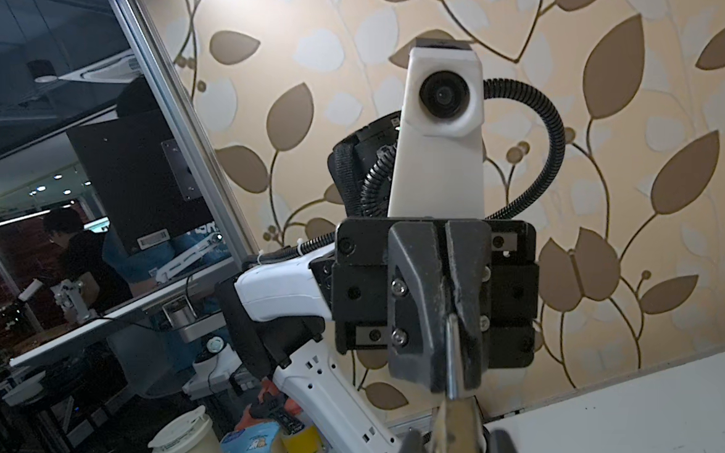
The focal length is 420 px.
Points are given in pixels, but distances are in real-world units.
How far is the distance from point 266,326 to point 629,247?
0.59 m

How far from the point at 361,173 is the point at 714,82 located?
646mm

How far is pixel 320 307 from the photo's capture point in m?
0.39

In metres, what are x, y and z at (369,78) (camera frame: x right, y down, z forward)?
(0.019, -0.230, 0.697)

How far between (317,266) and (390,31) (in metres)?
0.45

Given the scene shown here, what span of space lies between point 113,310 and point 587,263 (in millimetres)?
866

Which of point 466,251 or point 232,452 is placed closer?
point 466,251

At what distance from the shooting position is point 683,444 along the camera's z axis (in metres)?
0.49

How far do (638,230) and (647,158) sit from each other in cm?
11.8

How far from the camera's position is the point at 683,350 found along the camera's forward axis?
668 mm

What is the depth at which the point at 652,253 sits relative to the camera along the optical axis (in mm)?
642

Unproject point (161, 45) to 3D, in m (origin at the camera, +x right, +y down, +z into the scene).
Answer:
(-0.318, -0.282, 0.777)

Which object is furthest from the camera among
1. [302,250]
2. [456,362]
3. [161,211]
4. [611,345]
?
[161,211]

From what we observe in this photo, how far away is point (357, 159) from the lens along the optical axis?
11.08 inches

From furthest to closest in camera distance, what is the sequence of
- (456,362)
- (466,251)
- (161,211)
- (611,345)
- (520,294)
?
(161,211) > (611,345) > (520,294) > (466,251) > (456,362)

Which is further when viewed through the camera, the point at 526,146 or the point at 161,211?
the point at 161,211

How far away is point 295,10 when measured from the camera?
702 millimetres

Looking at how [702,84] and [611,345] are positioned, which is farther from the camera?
[611,345]

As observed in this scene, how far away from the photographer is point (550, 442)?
615 mm

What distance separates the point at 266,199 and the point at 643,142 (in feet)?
2.17

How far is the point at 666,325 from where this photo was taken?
2.184ft

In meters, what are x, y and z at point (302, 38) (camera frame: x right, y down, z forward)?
(-0.089, -0.288, 0.711)

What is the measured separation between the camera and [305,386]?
50.8 cm
